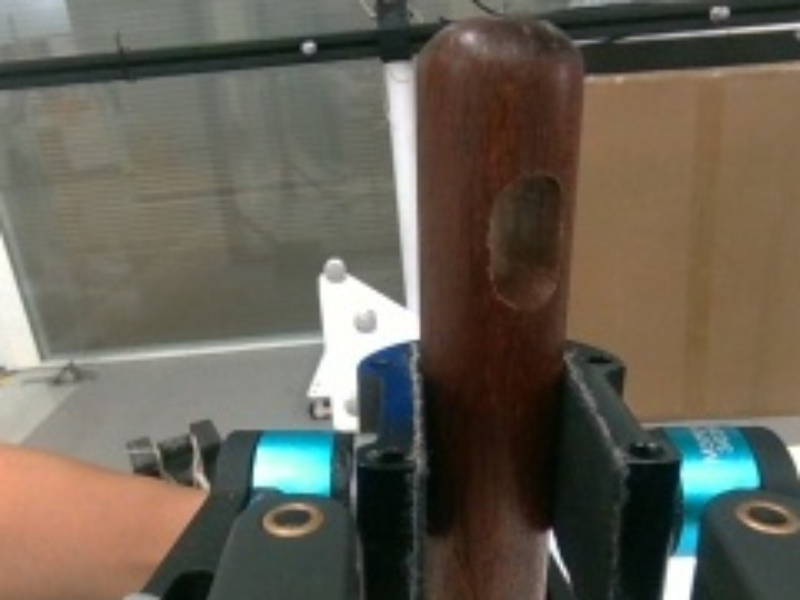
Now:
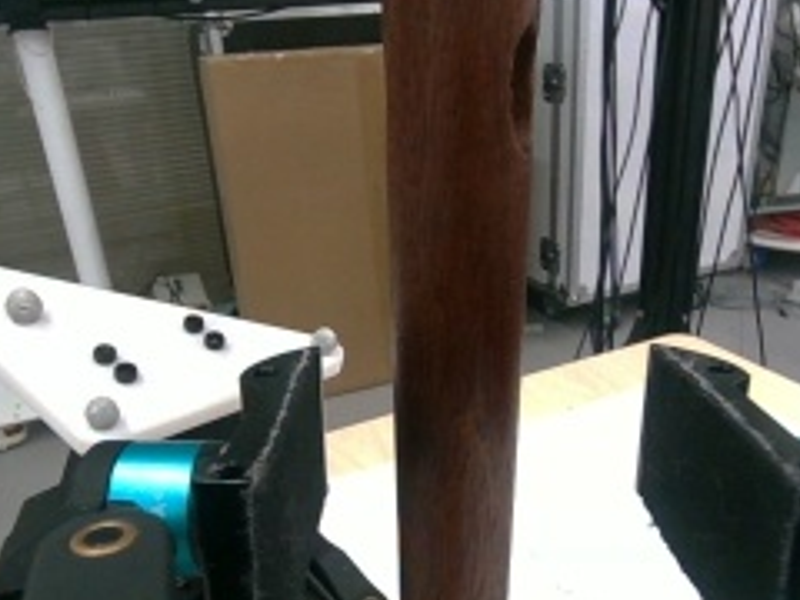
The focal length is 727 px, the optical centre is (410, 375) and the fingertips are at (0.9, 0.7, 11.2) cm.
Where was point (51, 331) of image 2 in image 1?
[376, 337]
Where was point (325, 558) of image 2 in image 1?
out of view
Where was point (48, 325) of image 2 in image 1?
[375, 333]
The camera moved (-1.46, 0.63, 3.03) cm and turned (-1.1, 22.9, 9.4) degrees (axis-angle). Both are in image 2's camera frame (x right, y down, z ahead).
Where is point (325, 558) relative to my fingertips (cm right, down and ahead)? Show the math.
Match in image 1: out of view, so can't triangulate
Depth by eye: about 18.4 cm
Right of the camera = (x - centre x) * depth / focal length = (325 - 410) * 18.4 / 727 = -2.2 cm
Down from the camera = (y - centre y) * depth / focal length = (558 - 375) * 18.4 / 727 = 4.6 cm
Offset = (right, down, depth) - fingertips = (-2.2, 4.6, 18.4) - (0.9, 0.7, 11.2) = (-3.1, 3.9, 7.2) cm
If I closed now, would that point be between the fingertips? no
